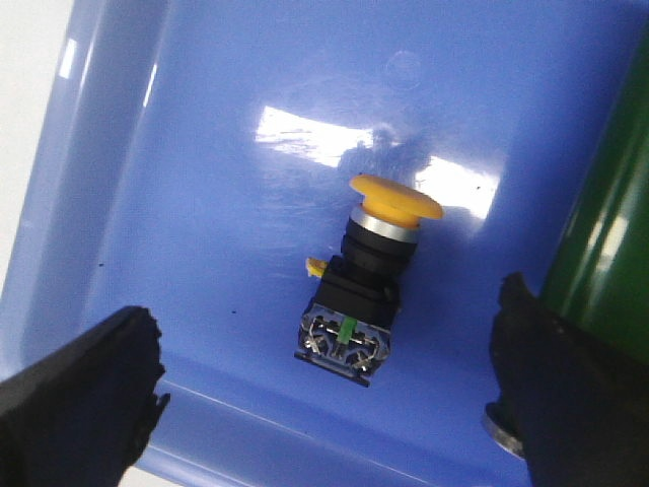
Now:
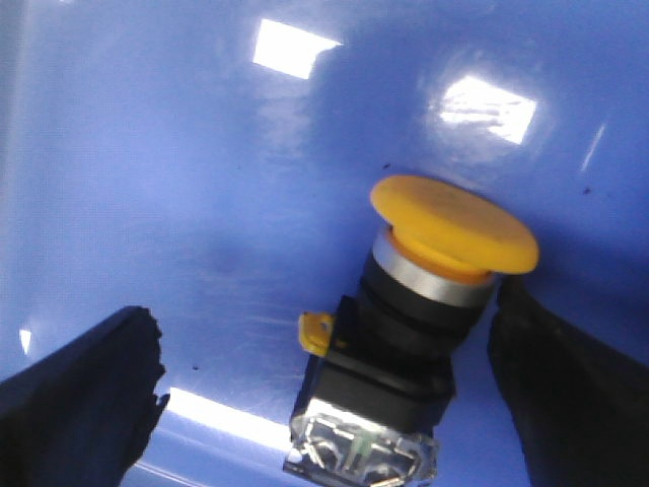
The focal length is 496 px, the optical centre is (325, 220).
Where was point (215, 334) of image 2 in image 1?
[249, 286]
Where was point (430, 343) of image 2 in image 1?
[384, 264]
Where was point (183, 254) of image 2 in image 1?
[231, 231]
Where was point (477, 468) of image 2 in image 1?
[422, 378]
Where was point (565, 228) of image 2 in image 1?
[466, 211]
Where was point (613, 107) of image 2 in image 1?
[487, 140]
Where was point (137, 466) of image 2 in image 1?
[186, 389]
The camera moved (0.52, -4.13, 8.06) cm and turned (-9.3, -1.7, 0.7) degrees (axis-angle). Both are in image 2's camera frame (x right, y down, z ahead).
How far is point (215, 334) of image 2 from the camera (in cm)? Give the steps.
Match in image 1: (249, 286)
Lens distortion: small
Without the rotation = (249, 286) rotated by (9.3, 1.7, -0.7) degrees = (265, 206)
Parallax in y = 206 − 334 = -128 px
Pixels from centre = 206 − 220 = -14 px
Depth = (focal length × move down − pixels from centre × move ahead) ÷ parallax = (496 × (-4.13) − (-14) × 8.06) ÷ (-128) = (-2048.48 − (-112.84)) ÷ (-128) = -1935.64 ÷ (-128) = 15.1 cm
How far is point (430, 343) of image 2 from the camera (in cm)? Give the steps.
Match in image 1: (384, 264)
Lens distortion: small
Without the rotation = (384, 264) rotated by (9.3, 1.7, -0.7) degrees = (399, 183)
Parallax in y = 183 − 343 = -160 px
Pixels from centre = 183 − 220 = -37 px
Depth = (focal length × move down − pixels from centre × move ahead) ÷ parallax = (496 × (-4.13) − (-37) × 8.06) ÷ (-160) = (-2048.48 − (-298.22)) ÷ (-160) = -1750.26 ÷ (-160) = 10.9 cm
